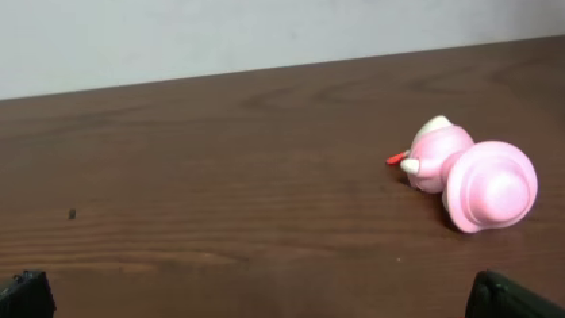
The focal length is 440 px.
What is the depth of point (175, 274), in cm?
32.4
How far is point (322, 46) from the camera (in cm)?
59.7
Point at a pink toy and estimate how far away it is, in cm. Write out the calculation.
Pixel: (484, 177)
Endpoints: (422, 127), (521, 218)
Size in the image = sqrt((521 - 422)^2 + (218 - 127)^2) = 134 px
Real size ≈ 9.6 cm
Depth = focal length * real size / size in the image = 440 * 9.6 / 134 = 31.5 cm
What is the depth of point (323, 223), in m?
0.35
